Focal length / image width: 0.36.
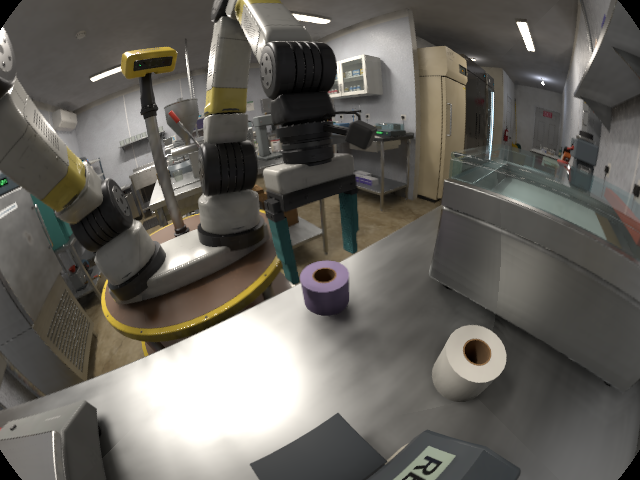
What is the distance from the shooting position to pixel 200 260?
0.434 m

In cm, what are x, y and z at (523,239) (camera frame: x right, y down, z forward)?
(26.0, -0.1, 21.4)

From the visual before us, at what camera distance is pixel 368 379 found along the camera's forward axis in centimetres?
24.6

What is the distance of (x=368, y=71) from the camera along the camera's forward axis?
2358 mm

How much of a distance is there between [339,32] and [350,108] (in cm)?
136.6

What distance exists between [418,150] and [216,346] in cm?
310.4

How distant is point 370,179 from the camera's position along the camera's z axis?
2898 millimetres

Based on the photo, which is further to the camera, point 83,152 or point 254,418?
point 83,152

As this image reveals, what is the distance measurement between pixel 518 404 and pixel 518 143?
8033 mm

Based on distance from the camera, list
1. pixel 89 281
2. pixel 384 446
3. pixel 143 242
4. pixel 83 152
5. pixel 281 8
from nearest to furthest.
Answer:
1. pixel 384 446
2. pixel 281 8
3. pixel 143 242
4. pixel 89 281
5. pixel 83 152

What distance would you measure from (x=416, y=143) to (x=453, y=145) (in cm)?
53.3

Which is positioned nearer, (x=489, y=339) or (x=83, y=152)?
(x=489, y=339)

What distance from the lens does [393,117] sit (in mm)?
2692

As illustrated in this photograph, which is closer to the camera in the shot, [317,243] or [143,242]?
[143,242]

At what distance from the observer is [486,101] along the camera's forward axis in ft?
9.679

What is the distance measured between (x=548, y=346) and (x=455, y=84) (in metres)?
3.186

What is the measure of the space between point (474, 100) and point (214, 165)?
4.022 m

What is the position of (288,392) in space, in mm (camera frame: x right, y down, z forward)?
(-39, 187, 239)

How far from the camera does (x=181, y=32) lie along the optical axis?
1.640 m

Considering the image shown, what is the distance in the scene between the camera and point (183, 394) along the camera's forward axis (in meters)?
0.225

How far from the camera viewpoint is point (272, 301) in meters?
0.382

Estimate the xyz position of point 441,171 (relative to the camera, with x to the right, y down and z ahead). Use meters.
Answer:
(1.556, -0.877, 2.586)

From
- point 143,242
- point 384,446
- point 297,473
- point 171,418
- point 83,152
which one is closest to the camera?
point 297,473
